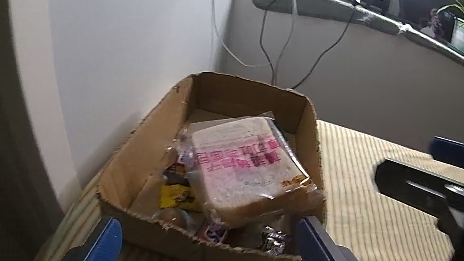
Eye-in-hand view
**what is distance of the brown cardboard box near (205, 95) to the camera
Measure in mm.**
About 395mm from the camera.

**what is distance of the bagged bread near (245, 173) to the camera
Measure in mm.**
About 216mm from the camera.

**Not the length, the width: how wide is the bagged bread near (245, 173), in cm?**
The bagged bread near (245, 173): about 9.2cm.

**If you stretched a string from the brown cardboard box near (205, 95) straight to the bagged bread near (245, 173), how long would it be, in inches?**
Estimated: 8.1in.

